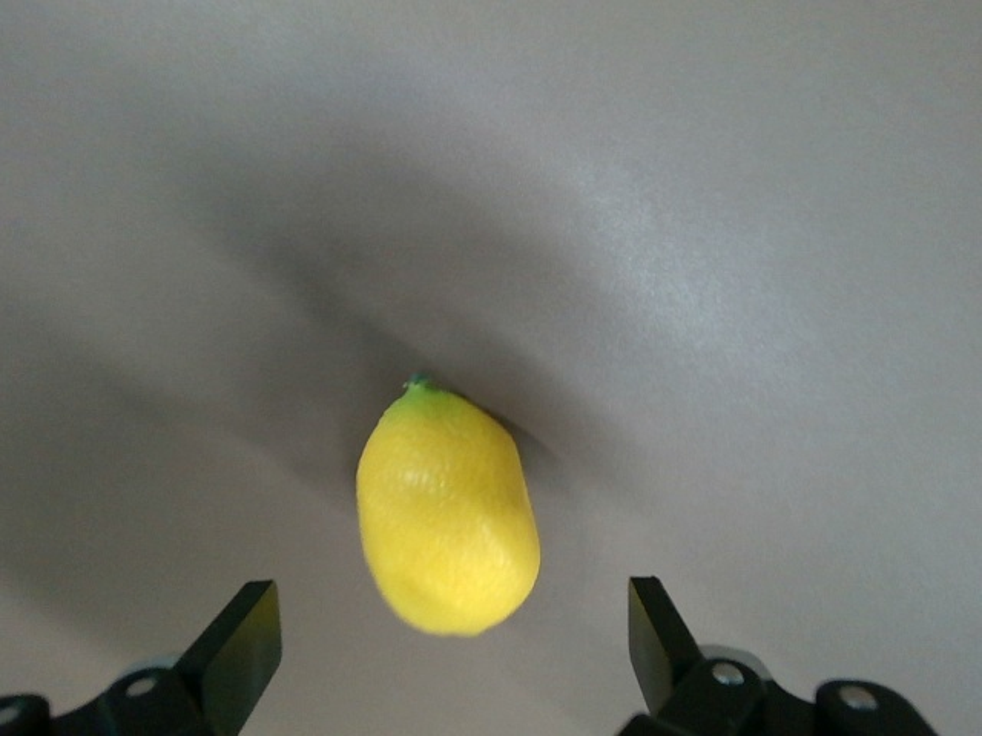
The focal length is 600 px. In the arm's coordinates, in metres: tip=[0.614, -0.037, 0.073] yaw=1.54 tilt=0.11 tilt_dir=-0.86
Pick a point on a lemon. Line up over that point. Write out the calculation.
Lemon: pixel (450, 514)
Spot straight below the gripper: (466, 545)
Error right in the picture ≈ -0.005 m
Error up in the picture ≈ 0.010 m
Picture right, in the arm's axes = (cos(yaw), sin(yaw)) = (cos(1.54), sin(1.54)) = (0.031, 1.000)
Picture up, in the arm's axes = (-sin(yaw), cos(yaw)) = (-1.000, 0.031)
Move = error right × picture right + error up × picture up = -0.005 × (0.031, 1.000) + 0.010 × (-1.000, 0.031) = (-0.010, -0.005) m
Target = tip + move = (0.614, -0.037) + (-0.010, -0.005) = (0.604, -0.042) m
Length of the move = √((-0.010)² + (-0.005)²) = 0.011 m
Lined up to begin with (within 0.02 m)? 0.011 < 0.02, so yes
